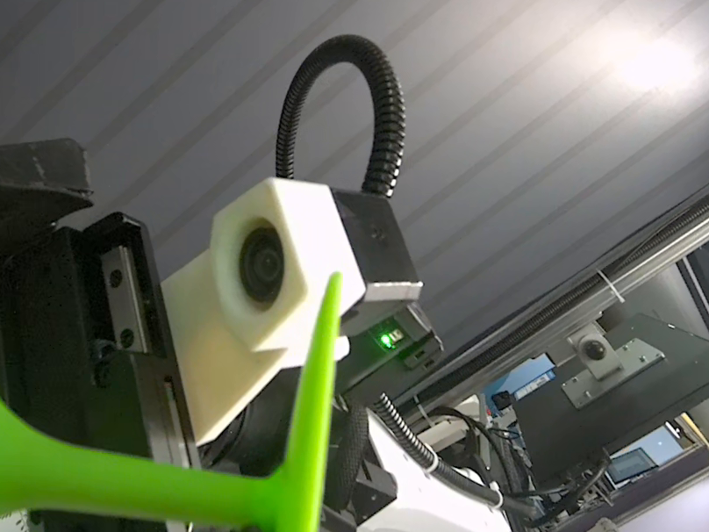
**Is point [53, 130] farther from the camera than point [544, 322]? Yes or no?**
no

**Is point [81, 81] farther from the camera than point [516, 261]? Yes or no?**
no

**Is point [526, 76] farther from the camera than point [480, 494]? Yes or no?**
yes

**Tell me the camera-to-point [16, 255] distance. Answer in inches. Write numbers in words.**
seven inches

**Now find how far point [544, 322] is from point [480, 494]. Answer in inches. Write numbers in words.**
fourteen inches

